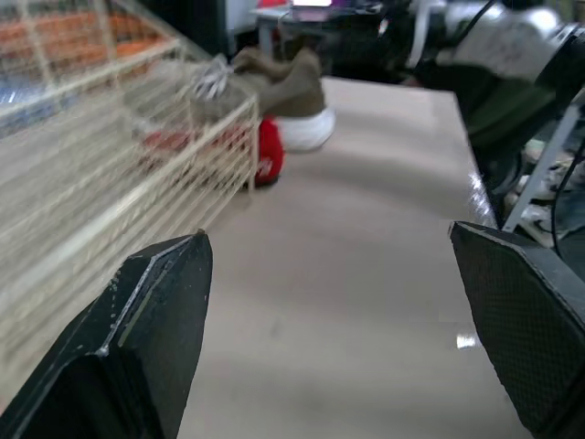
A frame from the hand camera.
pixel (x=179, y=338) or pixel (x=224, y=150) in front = pixel (x=179, y=338)
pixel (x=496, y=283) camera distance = 79 millimetres
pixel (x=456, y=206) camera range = 395 millimetres
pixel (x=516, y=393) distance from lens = 72 millimetres
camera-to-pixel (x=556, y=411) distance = 62 millimetres
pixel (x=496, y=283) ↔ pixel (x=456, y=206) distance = 344 millimetres
